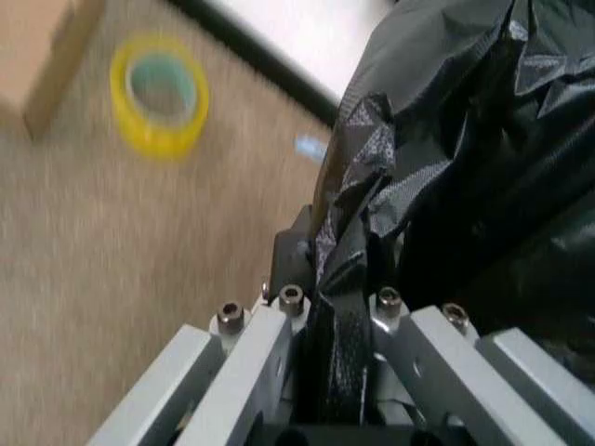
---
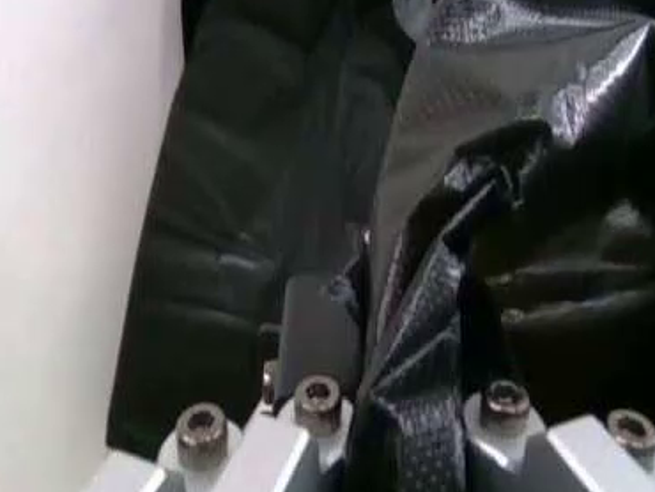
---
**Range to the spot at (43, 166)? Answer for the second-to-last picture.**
33.6 cm

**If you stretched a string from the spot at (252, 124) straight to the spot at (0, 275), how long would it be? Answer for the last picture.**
17.7 cm

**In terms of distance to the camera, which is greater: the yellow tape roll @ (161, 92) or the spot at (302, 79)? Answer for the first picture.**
The spot at (302, 79)

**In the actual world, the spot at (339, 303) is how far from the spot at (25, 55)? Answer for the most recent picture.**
31.0 cm

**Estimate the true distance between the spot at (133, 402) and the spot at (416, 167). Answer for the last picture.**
32.8 cm

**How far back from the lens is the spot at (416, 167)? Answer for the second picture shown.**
10.9 cm

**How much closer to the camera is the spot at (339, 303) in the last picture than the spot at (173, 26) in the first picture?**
33.7 cm

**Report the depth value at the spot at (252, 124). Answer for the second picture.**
37.1 cm

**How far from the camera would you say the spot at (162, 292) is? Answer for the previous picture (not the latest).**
37.2 cm

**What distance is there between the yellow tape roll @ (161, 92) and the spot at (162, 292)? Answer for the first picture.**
20.3 cm

